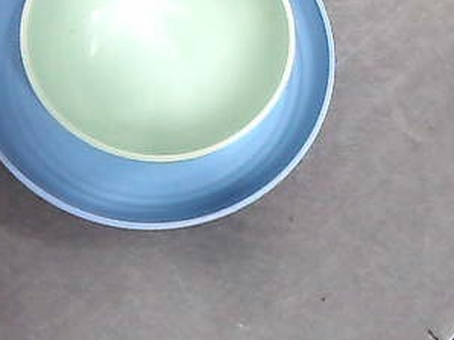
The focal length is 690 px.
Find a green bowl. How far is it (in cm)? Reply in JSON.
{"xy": [157, 23], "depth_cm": 40.4}
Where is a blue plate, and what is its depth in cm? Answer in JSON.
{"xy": [105, 188], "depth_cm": 36.3}
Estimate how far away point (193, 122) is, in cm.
38.1
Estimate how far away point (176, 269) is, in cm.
36.1
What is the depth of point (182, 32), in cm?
40.2
